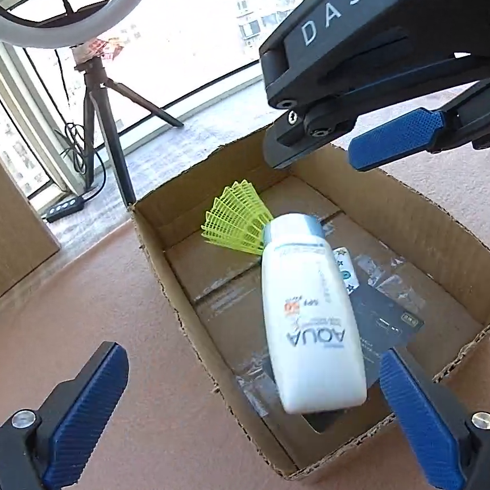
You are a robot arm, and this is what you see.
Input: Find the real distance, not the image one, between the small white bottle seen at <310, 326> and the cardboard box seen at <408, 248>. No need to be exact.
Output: I'd say 5 in.
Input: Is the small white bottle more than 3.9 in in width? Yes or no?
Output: No
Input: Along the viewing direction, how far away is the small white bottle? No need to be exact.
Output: Roughly 6 in from the viewpoint.
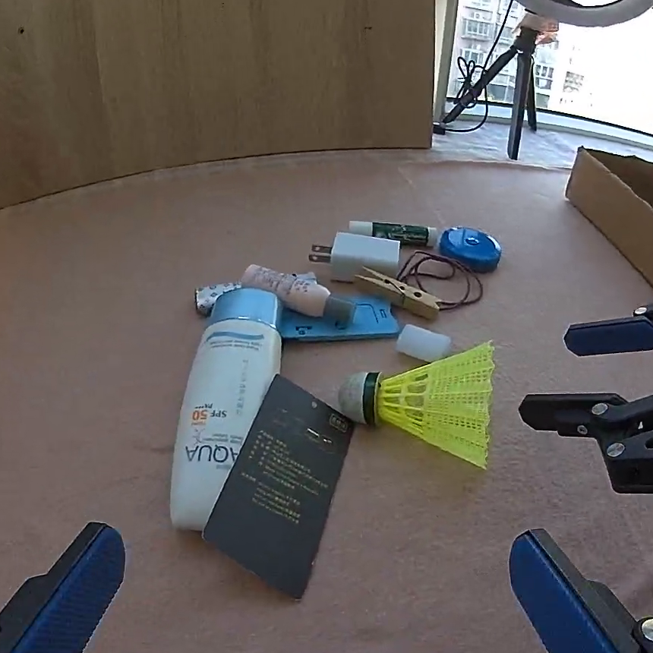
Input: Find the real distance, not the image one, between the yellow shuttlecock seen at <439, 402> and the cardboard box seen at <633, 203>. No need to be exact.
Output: I'd say 13 in.
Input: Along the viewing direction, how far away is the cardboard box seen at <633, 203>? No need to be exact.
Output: Roughly 13 in from the viewpoint.
